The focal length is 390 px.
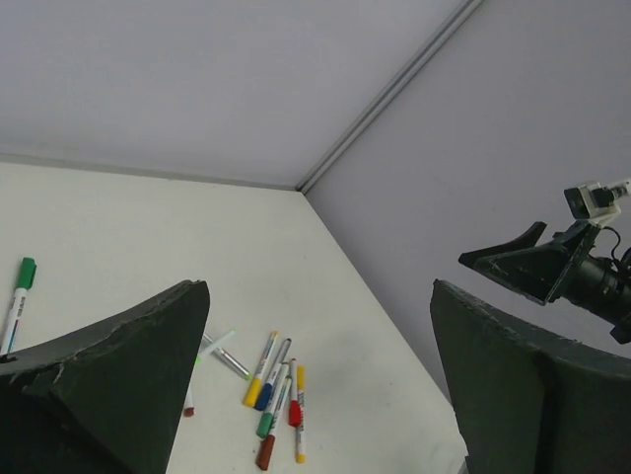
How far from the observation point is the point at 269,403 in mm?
519

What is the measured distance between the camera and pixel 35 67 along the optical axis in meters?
0.459

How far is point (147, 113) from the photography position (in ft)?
1.962

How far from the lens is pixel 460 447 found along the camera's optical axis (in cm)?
75.0

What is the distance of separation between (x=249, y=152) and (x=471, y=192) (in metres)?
0.480

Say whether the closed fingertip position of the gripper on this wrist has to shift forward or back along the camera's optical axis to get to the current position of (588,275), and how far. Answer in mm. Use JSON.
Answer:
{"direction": "forward", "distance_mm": 274}

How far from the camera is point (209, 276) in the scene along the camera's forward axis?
604mm

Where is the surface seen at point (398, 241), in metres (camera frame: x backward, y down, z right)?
(-0.922, 0.001, 0.197)

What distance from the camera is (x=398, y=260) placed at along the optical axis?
92.3 cm

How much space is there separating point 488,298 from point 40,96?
33.18 inches

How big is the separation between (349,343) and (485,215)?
390 mm

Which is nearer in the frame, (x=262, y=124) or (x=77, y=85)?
(x=77, y=85)

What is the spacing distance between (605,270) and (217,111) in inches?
24.14

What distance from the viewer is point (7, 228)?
446mm

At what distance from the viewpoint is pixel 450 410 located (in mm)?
813

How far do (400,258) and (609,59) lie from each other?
1.768 feet

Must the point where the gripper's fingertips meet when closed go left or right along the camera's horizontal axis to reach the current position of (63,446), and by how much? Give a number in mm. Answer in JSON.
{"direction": "left", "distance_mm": 46}

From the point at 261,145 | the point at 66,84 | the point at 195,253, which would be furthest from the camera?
the point at 261,145

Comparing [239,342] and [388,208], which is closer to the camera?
[239,342]

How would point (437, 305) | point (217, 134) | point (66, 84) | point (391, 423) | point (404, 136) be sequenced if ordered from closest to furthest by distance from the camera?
1. point (437, 305)
2. point (66, 84)
3. point (391, 423)
4. point (217, 134)
5. point (404, 136)

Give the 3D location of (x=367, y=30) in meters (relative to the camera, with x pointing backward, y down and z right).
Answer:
(-0.721, -0.396, 0.096)

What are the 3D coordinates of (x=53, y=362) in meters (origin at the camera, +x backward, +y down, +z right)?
(-0.068, 0.022, -0.046)

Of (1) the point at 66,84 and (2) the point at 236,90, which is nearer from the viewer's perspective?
(1) the point at 66,84

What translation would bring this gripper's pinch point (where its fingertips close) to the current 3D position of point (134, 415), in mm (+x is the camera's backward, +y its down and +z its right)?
(56, 24, -44)

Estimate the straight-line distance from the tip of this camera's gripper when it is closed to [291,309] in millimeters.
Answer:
553

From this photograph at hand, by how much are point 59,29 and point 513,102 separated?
0.767m

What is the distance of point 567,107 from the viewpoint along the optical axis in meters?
0.716
